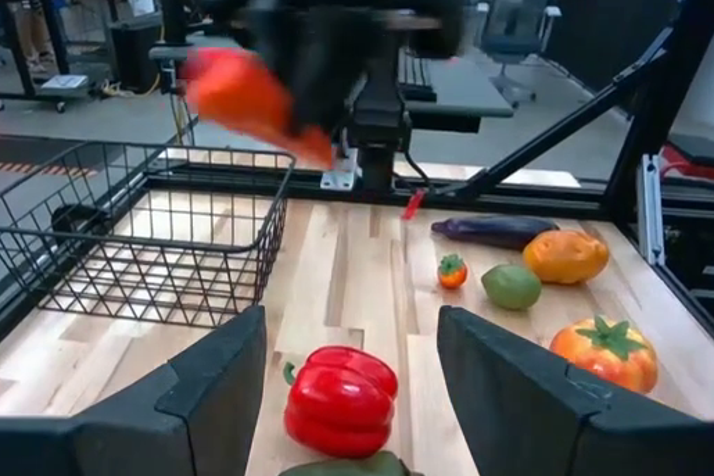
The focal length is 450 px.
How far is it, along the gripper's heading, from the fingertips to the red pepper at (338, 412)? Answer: Approximately 0.162 m.
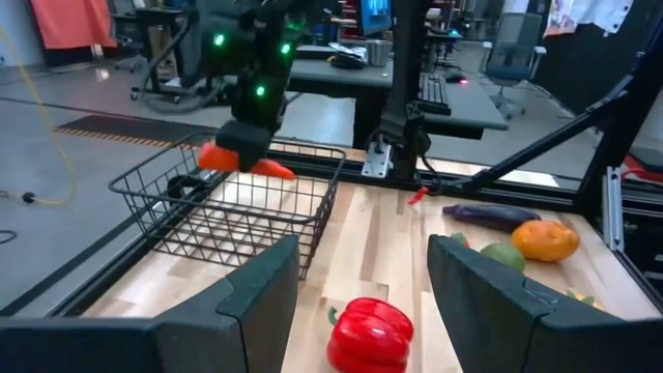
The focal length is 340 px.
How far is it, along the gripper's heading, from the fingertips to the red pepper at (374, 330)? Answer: Approximately 0.163 m.
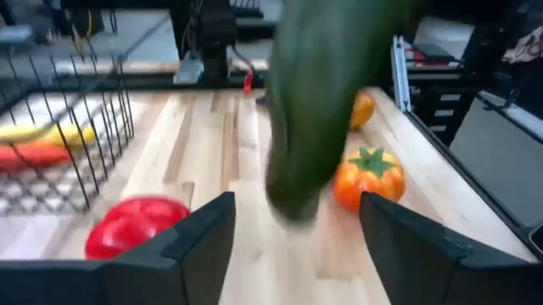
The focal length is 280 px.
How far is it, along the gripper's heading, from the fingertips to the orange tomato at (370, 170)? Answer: Approximately 0.173 m.
